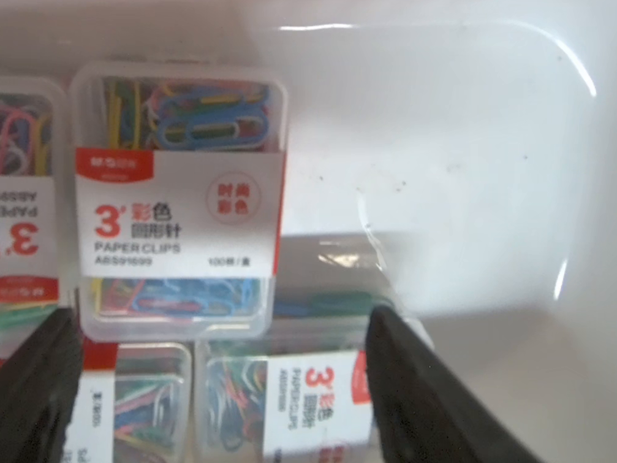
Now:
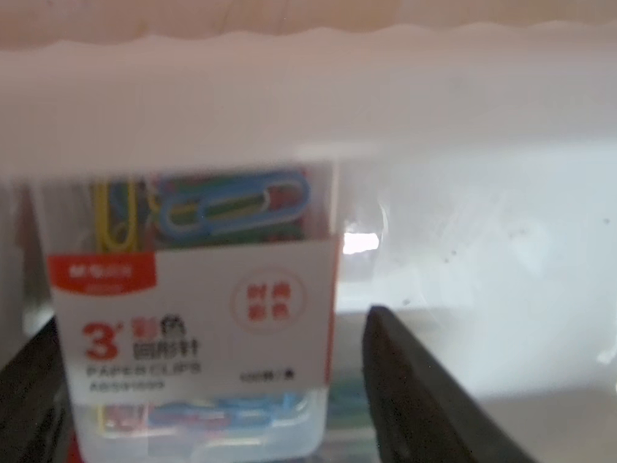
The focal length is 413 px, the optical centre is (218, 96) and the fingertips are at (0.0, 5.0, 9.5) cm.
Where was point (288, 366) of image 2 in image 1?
[245, 254]
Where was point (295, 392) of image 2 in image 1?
[250, 279]
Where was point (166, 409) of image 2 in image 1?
[153, 288]
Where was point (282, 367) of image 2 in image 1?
[241, 255]
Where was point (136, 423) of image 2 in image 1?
[126, 307]
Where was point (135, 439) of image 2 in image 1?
[125, 321]
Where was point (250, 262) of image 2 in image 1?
[221, 165]
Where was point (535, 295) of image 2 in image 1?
[471, 222]
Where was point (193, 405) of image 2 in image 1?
[173, 283]
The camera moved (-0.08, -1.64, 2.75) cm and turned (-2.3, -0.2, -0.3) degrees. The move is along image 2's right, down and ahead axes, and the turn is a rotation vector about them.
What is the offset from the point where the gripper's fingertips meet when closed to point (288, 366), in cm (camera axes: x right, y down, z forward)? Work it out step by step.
Same point in image 1: (245, 254)
Lens distortion: small
Without the rotation = (245, 254) rotated by (2.3, 0.2, 0.3) degrees = (245, 235)
Disparity in y = 235 - 366 = -131 px
Pixels from centre = 235 - 96 = 139 px
Depth = (focal length * move down - pixels from centre * move ahead) / disparity = (413 * (-1.64) - 139 * 2.75) / (-131) = (-677.32 - 382.25) / (-131) = -1059.57 / (-131) = 8.1 cm
Right of the camera: about 1.4 cm
Down from the camera: about 5.0 cm
From the fingertips = (right, down, depth) - fingertips = (1.4, 5.0, 8.1) - (0.0, 5.0, 9.5) = (1.4, 0.0, -1.4) cm
Between the fingers? yes
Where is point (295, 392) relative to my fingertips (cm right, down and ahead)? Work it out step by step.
Same point in image 1: (250, 279)
Lens distortion: small
Without the rotation = (250, 279) rotated by (2.3, 0.2, 0.3) degrees = (250, 260)
Disparity in y = 260 - 392 = -132 px
Pixels from centre = 260 - 96 = 164 px
Depth = (focal length * move down - pixels from centre * move ahead) / disparity = (413 * (-1.64) - 164 * 2.75) / (-132) = (-677.32 - 451) / (-132) = -1128.32 / (-132) = 8.5 cm
Right of the camera: about 1.6 cm
Down from the camera: about 5.8 cm
From the fingertips = (right, down, depth) - fingertips = (1.6, 5.8, 8.5) - (0.0, 5.0, 9.5) = (1.6, 0.8, -1.0) cm
Between the fingers? yes
